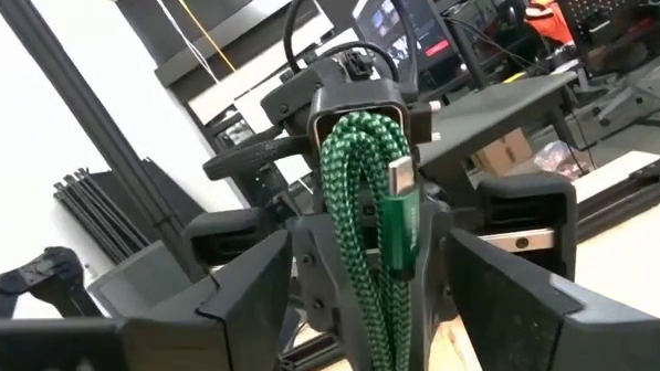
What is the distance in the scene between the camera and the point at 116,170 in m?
0.569

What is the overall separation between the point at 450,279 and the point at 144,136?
11.696 feet

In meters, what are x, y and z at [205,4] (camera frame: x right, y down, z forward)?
(-1.145, -1.660, 3.270)

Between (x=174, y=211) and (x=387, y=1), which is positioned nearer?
(x=174, y=211)

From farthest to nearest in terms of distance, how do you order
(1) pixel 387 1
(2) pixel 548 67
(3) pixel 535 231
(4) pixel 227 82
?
(4) pixel 227 82, (2) pixel 548 67, (1) pixel 387 1, (3) pixel 535 231

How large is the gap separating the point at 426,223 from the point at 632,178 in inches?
24.31

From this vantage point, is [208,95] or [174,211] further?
[208,95]

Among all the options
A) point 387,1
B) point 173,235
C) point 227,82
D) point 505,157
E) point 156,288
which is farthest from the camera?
point 227,82

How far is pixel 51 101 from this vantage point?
2.763 m

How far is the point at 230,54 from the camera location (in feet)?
11.020

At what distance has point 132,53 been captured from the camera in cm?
335.0

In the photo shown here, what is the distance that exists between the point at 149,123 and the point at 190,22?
100.9cm

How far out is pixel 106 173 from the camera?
8.759 feet

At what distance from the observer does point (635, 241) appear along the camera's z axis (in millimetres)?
477

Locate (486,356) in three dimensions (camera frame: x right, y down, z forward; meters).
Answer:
(0.036, 0.039, 0.081)

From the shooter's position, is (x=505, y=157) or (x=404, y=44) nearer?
(x=404, y=44)

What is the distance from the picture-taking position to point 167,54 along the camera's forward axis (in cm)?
341.3

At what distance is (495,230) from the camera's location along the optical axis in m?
0.165

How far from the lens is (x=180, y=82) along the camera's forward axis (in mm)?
3480

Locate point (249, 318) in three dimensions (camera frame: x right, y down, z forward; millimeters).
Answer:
(-15, 26, 69)

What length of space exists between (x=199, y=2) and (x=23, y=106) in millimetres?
1645

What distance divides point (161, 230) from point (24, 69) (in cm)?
307.7

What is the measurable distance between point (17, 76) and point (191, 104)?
1.287 m
